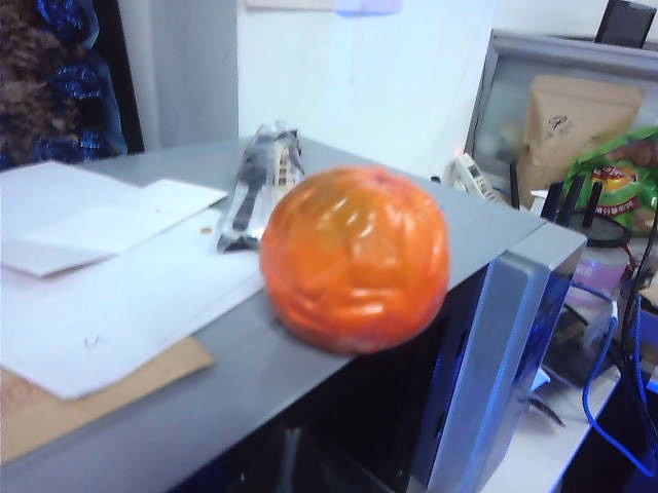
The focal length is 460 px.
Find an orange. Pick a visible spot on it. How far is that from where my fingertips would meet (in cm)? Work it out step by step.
Where the fingertips would meet: at (292, 434), depth ~ 9.5 cm
Orange: at (354, 257), depth ~ 16.0 cm
Forward = object depth - fingertip depth = 16.0 - 9.5 = 6.5 cm
Right of the fingertips ~ 1.5 cm
Down from the fingertips ~ -3.5 cm
Distance = sqrt(forward**2 + right**2 + down**2) = sqrt(6.5**2 + 1.5**2 + (-3.5)**2) = 7.5 cm
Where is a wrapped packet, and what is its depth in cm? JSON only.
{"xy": [257, 185], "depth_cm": 34.0}
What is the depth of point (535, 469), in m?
0.470
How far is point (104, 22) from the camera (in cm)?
48.6
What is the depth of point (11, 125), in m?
0.442
